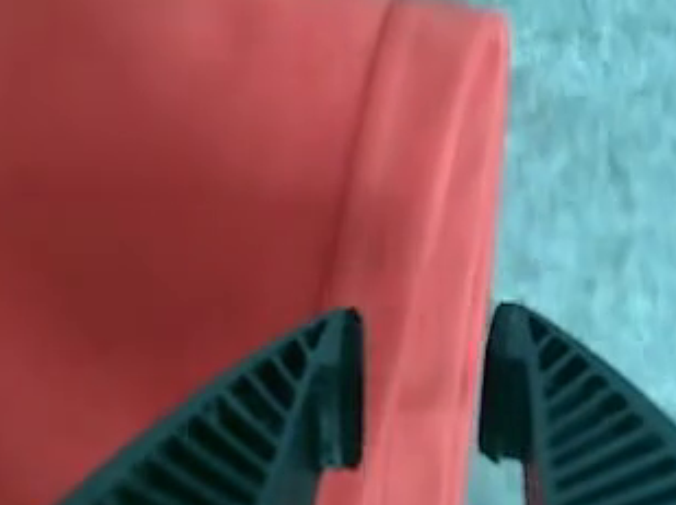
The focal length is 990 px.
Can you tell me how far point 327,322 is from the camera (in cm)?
12.8

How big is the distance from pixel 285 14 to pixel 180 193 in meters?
0.037

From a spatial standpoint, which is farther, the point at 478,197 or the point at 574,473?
the point at 478,197

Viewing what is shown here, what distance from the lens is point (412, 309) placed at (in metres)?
0.169

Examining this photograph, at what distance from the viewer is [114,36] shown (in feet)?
0.597

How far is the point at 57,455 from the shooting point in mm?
175

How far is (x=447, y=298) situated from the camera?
170mm

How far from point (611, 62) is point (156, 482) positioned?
0.409 feet

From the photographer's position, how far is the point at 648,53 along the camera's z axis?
185 millimetres

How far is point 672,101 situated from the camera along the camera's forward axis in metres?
0.183

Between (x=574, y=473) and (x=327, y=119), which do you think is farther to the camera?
(x=327, y=119)

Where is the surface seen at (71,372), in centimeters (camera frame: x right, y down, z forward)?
(-4.4, 1.9, 17.4)

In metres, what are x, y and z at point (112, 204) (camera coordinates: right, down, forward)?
(-0.039, -0.009, 0.179)

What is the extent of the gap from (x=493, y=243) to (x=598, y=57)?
4.4 centimetres

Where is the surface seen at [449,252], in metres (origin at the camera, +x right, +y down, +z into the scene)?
(0.019, 0.000, 0.170)

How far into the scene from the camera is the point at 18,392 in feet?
0.585

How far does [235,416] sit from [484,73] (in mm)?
87

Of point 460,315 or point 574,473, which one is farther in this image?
point 460,315

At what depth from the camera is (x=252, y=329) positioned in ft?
0.545

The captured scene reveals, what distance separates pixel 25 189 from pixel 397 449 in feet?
0.258
